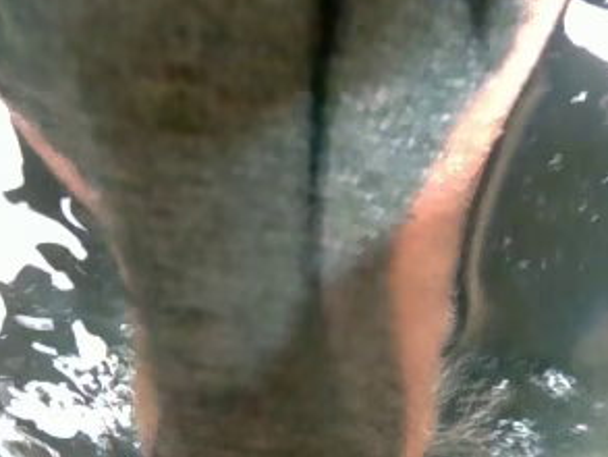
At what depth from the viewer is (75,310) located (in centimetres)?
7.6

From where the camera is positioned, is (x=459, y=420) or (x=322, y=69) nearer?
(x=322, y=69)

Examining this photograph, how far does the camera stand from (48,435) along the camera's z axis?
0.277 feet

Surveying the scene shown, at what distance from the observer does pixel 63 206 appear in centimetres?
7.0

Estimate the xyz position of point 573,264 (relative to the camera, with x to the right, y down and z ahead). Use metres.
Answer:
(0.030, 0.004, 0.075)

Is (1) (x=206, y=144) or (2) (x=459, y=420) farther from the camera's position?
(2) (x=459, y=420)

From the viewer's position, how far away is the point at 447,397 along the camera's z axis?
0.267 ft

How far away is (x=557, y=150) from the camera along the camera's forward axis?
2.73 inches

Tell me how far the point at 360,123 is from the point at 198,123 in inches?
0.58

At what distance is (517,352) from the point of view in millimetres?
79

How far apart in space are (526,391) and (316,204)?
0.04 meters

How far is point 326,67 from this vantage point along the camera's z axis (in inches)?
2.34

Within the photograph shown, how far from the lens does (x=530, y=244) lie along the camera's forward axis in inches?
2.92

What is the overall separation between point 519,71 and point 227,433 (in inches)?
1.85

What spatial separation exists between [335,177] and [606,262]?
0.111 ft

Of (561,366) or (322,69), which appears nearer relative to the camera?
(322,69)

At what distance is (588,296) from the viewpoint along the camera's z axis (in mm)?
77

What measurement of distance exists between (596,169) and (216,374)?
0.04 m

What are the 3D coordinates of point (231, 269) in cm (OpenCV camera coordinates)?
(-0.7, 0.4, 6.6)

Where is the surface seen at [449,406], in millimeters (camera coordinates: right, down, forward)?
(18, 22, 82)
